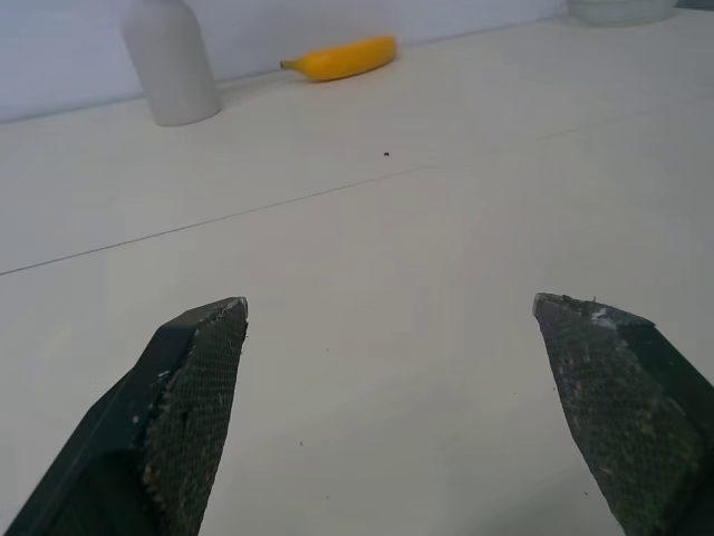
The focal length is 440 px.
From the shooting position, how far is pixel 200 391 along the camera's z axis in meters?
0.07

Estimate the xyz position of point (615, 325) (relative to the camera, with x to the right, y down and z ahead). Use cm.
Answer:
(4.3, 1.0, 7.3)

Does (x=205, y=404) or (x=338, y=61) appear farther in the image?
(x=338, y=61)

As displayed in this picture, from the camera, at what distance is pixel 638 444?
0.217 feet

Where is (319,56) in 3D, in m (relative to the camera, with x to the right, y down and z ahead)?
(-0.046, -0.267, 0.551)

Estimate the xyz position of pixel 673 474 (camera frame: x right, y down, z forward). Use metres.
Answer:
(0.044, 0.028, 0.060)

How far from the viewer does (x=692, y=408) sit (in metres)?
0.06

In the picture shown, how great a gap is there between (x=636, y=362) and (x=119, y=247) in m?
0.32

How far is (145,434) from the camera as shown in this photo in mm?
58

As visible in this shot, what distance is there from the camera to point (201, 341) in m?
0.08

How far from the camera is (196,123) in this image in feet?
1.68

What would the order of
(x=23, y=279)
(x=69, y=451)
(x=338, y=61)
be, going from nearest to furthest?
(x=69, y=451) < (x=23, y=279) < (x=338, y=61)

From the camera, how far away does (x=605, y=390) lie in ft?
0.24

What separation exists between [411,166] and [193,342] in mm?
298

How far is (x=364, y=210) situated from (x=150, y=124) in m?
0.37

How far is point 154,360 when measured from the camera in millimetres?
69

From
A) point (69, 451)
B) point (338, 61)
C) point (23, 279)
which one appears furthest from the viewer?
point (338, 61)

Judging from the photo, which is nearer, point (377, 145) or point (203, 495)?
point (203, 495)

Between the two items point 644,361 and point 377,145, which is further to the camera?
point 377,145

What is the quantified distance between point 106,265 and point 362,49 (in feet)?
1.39

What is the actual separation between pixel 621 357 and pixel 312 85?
22.73 inches

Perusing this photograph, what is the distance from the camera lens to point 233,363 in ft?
0.31

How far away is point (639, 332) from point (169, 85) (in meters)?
0.53
